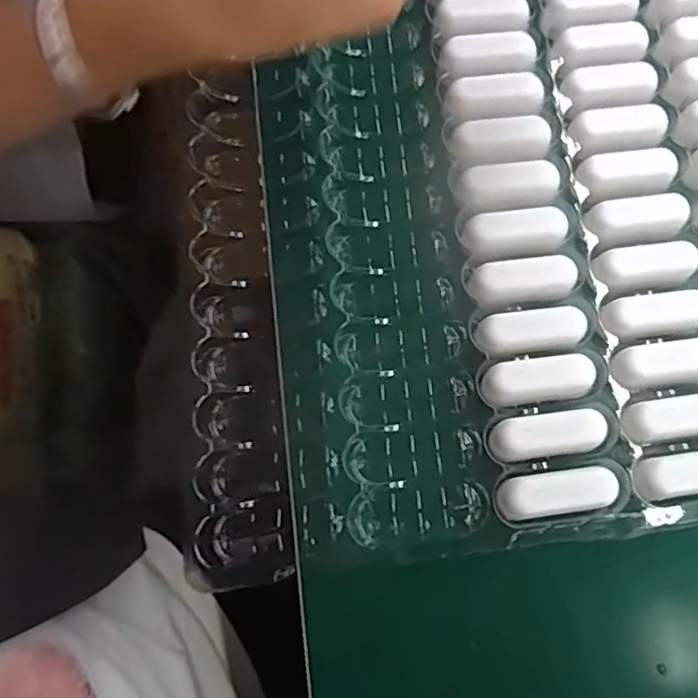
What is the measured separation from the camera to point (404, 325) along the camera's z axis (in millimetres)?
363

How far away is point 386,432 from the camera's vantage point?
0.347 metres

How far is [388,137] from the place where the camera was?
0.387m

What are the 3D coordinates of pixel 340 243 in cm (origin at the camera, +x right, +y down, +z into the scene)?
(0.0, -6.7, 37.7)

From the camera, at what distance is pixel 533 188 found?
345 mm

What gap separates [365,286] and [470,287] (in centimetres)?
6.5

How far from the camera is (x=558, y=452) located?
0.317 m

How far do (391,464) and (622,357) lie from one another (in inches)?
5.75

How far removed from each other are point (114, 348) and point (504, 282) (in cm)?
78.3

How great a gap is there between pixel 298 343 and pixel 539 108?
0.211m

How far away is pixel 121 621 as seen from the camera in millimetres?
410

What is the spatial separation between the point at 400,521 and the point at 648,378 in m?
0.161

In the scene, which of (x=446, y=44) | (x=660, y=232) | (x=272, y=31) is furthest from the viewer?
(x=446, y=44)

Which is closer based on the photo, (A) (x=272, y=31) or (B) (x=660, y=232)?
(A) (x=272, y=31)

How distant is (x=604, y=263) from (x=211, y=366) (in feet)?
0.780

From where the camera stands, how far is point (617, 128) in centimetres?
34.1

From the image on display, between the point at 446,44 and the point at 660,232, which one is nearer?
the point at 660,232

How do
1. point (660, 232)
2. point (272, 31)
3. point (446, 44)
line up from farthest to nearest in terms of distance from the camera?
point (446, 44)
point (660, 232)
point (272, 31)

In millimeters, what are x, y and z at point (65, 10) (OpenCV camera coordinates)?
(-126, -159, 304)

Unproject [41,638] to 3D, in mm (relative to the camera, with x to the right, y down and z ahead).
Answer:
(-127, 124, 299)

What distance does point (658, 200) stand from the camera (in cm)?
32.8

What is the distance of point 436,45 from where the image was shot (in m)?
0.377
